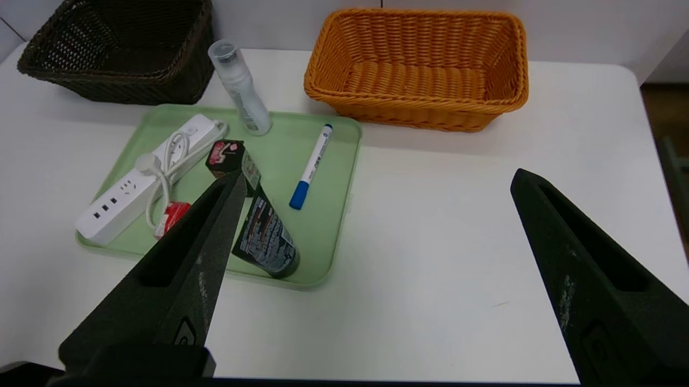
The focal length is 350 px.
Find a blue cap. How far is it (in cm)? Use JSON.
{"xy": [302, 187], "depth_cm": 47.9}
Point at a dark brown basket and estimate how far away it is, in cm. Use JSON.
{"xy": [118, 49], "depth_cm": 69.1}
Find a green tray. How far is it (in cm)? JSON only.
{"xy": [281, 149], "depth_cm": 53.4}
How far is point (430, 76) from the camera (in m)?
0.572
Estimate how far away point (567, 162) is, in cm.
47.8
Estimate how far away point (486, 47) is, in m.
0.535
